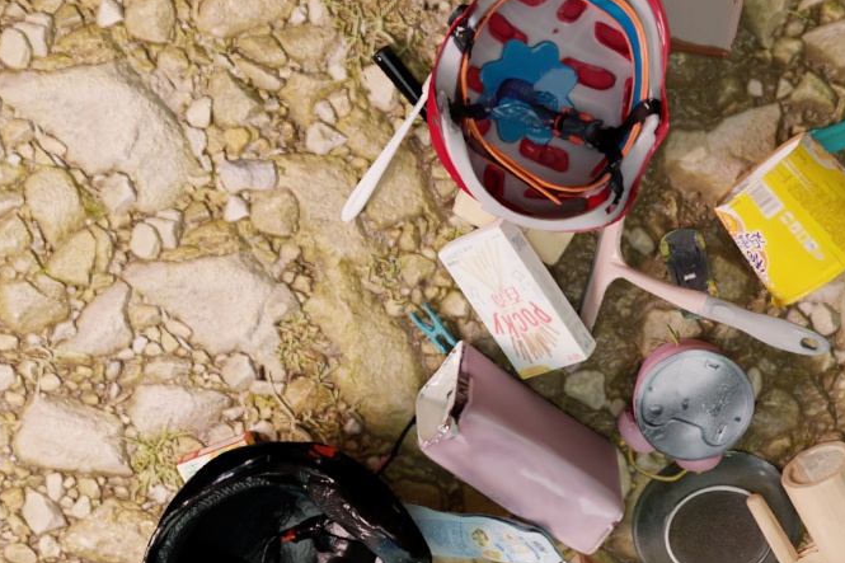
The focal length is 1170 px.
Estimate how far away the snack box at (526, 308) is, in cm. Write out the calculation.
Edge pixels: (471, 232), (564, 368)
Real size across the line of sight ~ 15.8 cm
Apparent size = sqrt((564 - 471)**2 + (368 - 232)**2) = 165 px
Distance = focal length * real size / apparent size = 1170 * 15.8 / 165 = 112.0 cm
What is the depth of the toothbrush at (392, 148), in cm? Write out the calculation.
Edge pixels: (432, 82), (342, 221)
Real size across the line of sight ~ 15.4 cm
Apparent size = sqrt((432 - 342)**2 + (221 - 82)**2) = 166 px
Distance = focal length * real size / apparent size = 1170 * 15.4 / 166 = 108.5 cm
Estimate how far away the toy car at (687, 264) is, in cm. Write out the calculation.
Edge pixels: (681, 228), (695, 290)
Real size across the line of sight ~ 6.2 cm
Apparent size = sqrt((695 - 681)**2 + (290 - 228)**2) = 64 px
Distance = focal length * real size / apparent size = 1170 * 6.2 / 64 = 113.3 cm
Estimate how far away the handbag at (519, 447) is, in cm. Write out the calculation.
Edge pixels: (424, 384), (620, 520)
Real size across the line of sight ~ 22.8 cm
Apparent size = sqrt((620 - 424)**2 + (520 - 384)**2) = 239 px
Distance = focal length * real size / apparent size = 1170 * 22.8 / 239 = 111.6 cm
